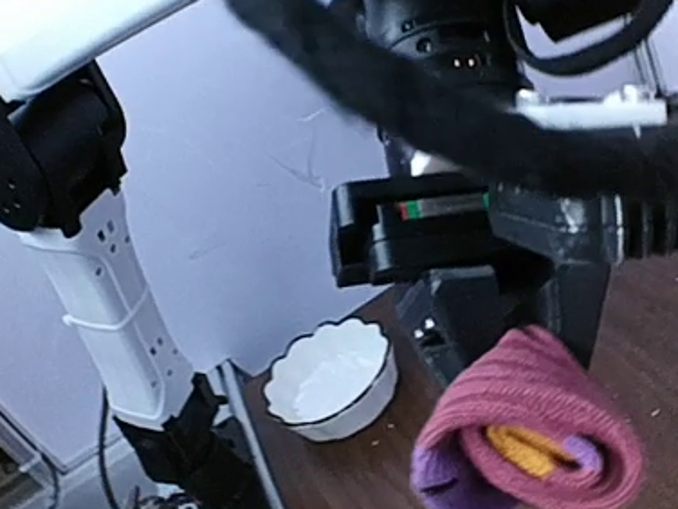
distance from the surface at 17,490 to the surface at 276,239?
approximately 51.9cm
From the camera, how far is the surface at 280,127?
approximately 68.8cm
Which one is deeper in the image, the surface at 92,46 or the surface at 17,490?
the surface at 17,490
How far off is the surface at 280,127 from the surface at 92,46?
approximately 43.0cm
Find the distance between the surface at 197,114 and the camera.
approximately 65.3cm
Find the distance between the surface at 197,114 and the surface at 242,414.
approximately 33.3cm
